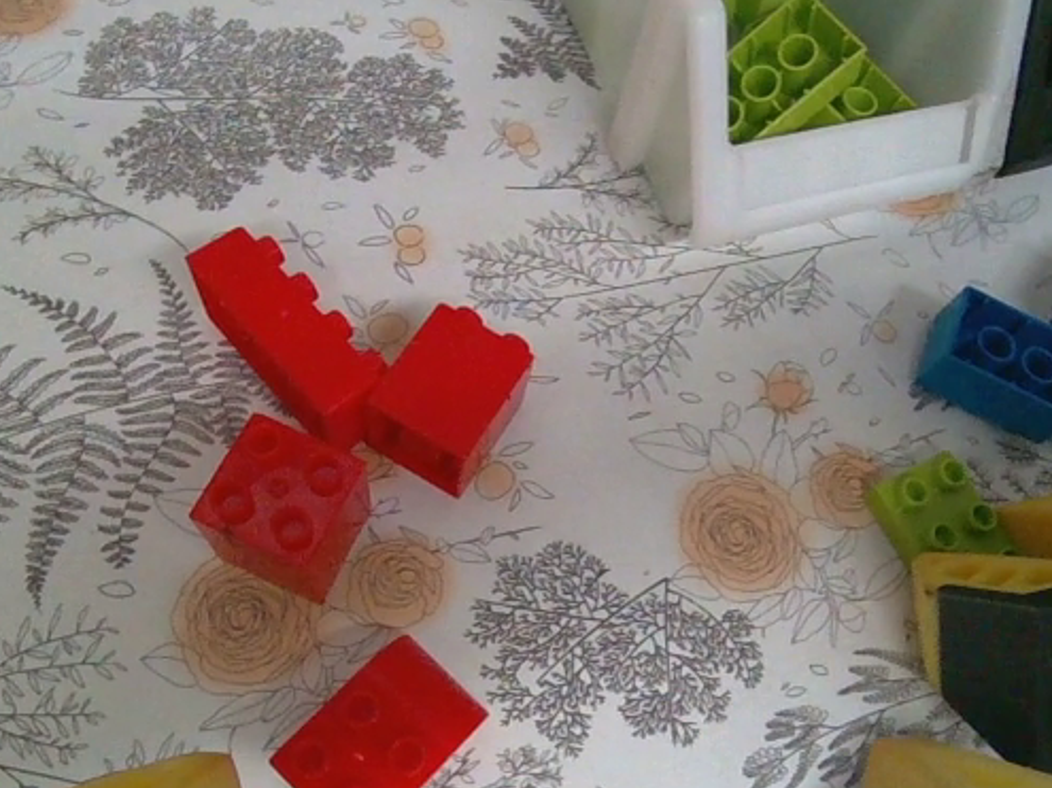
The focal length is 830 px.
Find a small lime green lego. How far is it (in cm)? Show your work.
Location: (927, 506)
Edge pixels: (898, 549), (979, 499)
Size in pixels = √((979 − 898)² + (549 − 499)²) = 95 px
Real size ≈ 3.1 cm
Depth = focal length × real size / size in pixels = 830 × 3.1 / 95 = 27.1 cm
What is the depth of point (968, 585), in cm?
21.7
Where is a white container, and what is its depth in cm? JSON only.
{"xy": [946, 32], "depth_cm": 28.1}
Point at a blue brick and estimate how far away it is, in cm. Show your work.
Location: (999, 362)
Edge pixels: (984, 417), (1032, 316)
Size in pixels = √((1032 − 984)² + (417 − 316)²) = 112 px
Real size ≈ 3.8 cm
Depth = focal length × real size / size in pixels = 830 × 3.8 / 112 = 28.2 cm
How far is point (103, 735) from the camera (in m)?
0.212
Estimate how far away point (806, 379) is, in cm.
28.2
